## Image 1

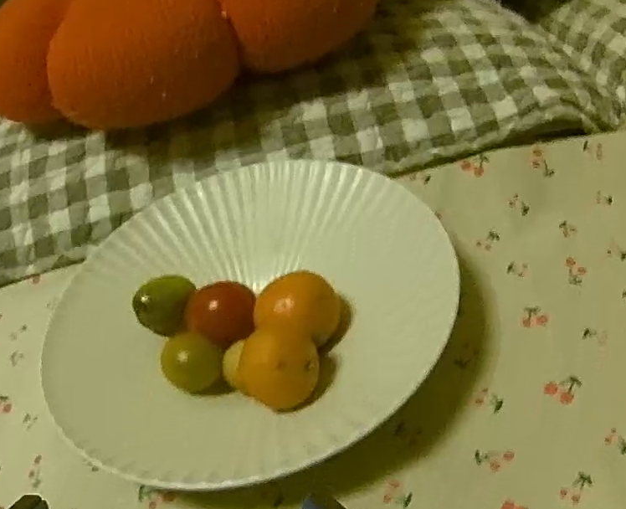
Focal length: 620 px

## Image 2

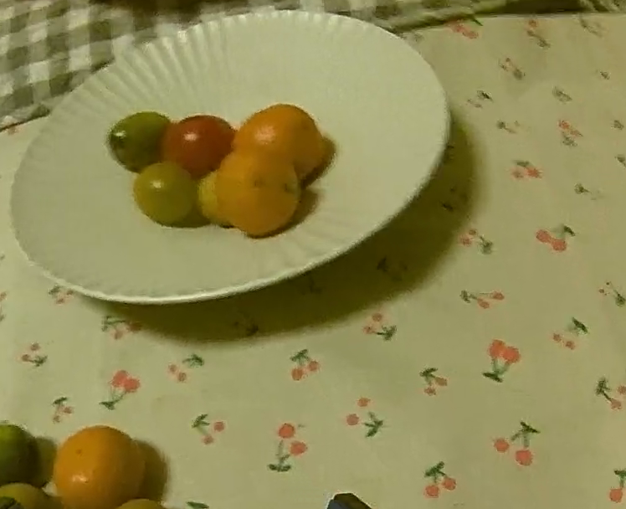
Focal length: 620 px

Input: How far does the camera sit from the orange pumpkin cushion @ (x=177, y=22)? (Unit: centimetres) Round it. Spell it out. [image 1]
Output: Thirty-six centimetres
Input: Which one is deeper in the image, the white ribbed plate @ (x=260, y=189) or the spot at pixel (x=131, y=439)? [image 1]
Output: The white ribbed plate @ (x=260, y=189)
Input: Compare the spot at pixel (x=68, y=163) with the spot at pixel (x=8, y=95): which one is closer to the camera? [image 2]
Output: The spot at pixel (x=68, y=163)
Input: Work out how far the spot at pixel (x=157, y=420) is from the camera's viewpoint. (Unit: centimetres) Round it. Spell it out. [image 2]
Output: Twenty-three centimetres
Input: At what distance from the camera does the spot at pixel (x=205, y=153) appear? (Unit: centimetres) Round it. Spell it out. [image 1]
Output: Forty-one centimetres
